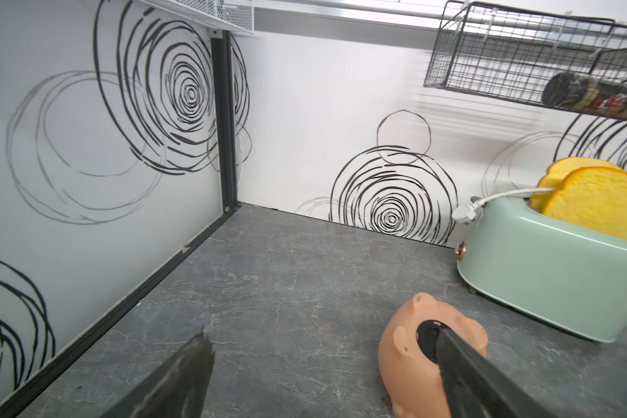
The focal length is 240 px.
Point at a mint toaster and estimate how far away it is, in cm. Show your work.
Pixel: (580, 278)
Endpoints: (545, 321), (574, 225)
Size in the image = √((574 - 545)² + (321 - 225)²) = 100 px
Physical size ≈ 15.0 cm
Distance from the camera = focal length · physical size / size in the image = 240 · 15.0 / 100 = 36.0 cm
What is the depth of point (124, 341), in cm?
29.6
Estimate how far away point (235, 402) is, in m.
0.258
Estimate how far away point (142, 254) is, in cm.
42.7
